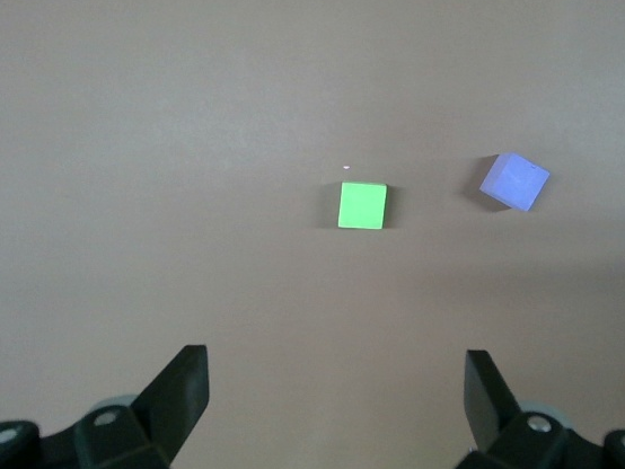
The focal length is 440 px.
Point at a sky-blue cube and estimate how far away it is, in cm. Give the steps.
Location: (515, 179)
Endpoints: (491, 168), (538, 194)
Size in pixels = sqrt((538 - 491)^2 + (194 - 168)^2) = 54 px
Actual size: about 7.0 cm
Depth = focal length * actual size / size in pixels = 440 * 7.0 / 54 = 57.0 cm
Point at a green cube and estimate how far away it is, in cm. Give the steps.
Location: (362, 206)
Endpoints: (340, 204), (384, 207)
Size in pixels = sqrt((384 - 340)^2 + (207 - 204)^2) = 44 px
Actual size: about 5.9 cm
Depth = focal length * actual size / size in pixels = 440 * 5.9 / 44 = 59.0 cm
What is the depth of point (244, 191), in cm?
64.6
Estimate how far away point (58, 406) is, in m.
0.679
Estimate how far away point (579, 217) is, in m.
0.646
